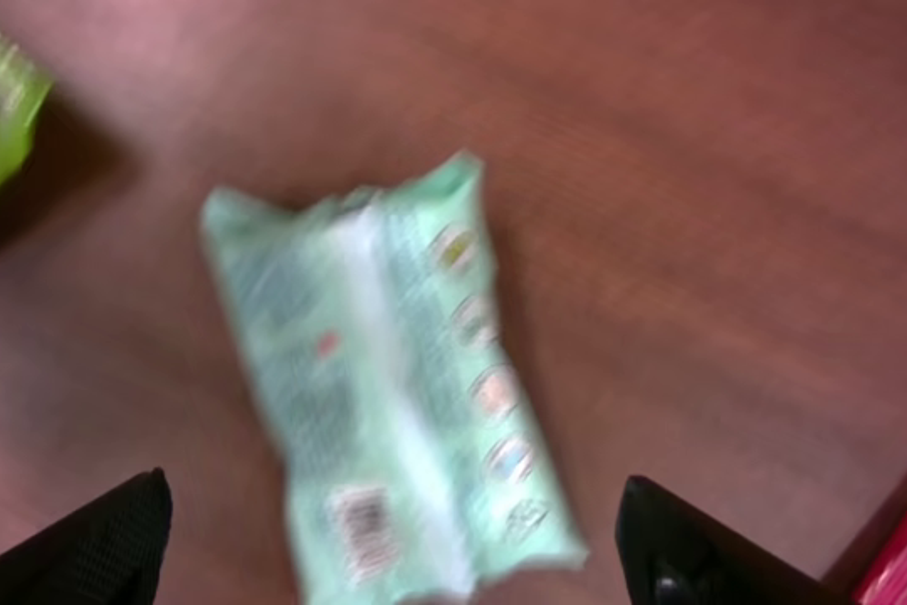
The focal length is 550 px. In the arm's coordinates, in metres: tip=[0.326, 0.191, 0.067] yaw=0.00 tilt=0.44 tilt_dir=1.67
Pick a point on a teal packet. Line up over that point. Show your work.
Teal packet: at (425, 503)
Going straight down, the gripper lands at: (402, 432)
Gap right in the picture ≈ 0.007 m
Gap up in the picture ≈ -0.019 m
Picture right, in the arm's axes = (cos(yaw), sin(yaw)) = (cos(0.00), sin(0.00)) = (1.000, 0.000)
Picture up, in the arm's axes = (-sin(yaw), cos(yaw)) = (0.000, 1.000)
Move = gap right × picture right + gap up × picture up = 0.007 × (1.000, 0.000) + (-0.019) × (0.000, 1.000) = (0.007, -0.019) m
Target = tip + move = (0.326, 0.191) + (0.007, -0.019) = (0.333, 0.172) m
Length of the move = √(0.007² + (-0.019)²) = 0.02025 m
Already lined up (within 0.02 m)? 0.02025 ≥ 0.02, so no
